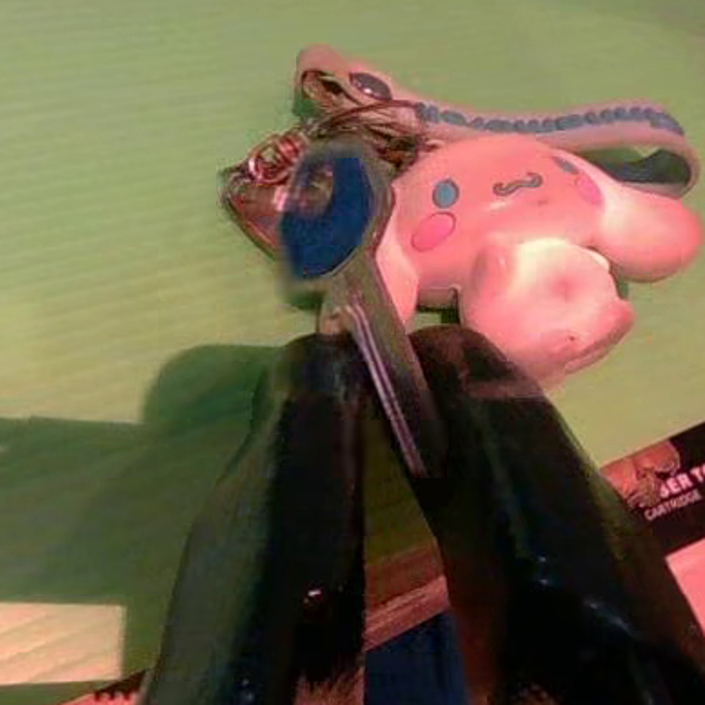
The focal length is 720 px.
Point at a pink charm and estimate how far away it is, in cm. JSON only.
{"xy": [511, 231], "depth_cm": 11.4}
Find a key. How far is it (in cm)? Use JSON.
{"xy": [338, 197], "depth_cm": 11.9}
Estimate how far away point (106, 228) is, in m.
0.12
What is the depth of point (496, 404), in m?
0.08
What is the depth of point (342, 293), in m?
0.11
